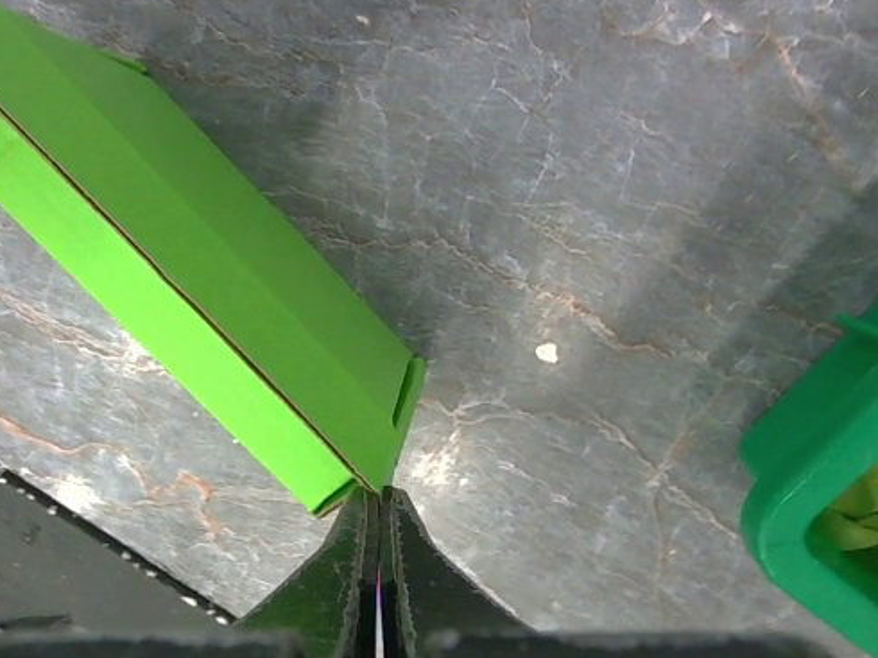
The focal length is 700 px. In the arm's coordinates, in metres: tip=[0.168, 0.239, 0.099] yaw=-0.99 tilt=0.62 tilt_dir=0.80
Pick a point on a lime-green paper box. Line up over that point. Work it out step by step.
Lime-green paper box: pixel (58, 126)
Where the gripper would land: (417, 400)
Offset right in the image: about -0.060 m
Offset up in the image: about 0.076 m
Image right, in the arm's axes = (cos(yaw), sin(yaw)) = (cos(-0.99), sin(-0.99)) = (0.549, -0.836)
Image up, in the arm's axes = (-sin(yaw), cos(yaw)) = (0.836, 0.549)
Move = offset right * image right + offset up * image up = -0.060 * (0.549, -0.836) + 0.076 * (0.836, 0.549) = (0.031, 0.092) m
Goal = tip + move = (0.168, 0.239) + (0.031, 0.092) = (0.199, 0.331) m
Length of the move = sqrt(0.031^2 + 0.092^2) = 0.097 m
Already lined up (within 0.02 m)? 0.097 >= 0.02, so no
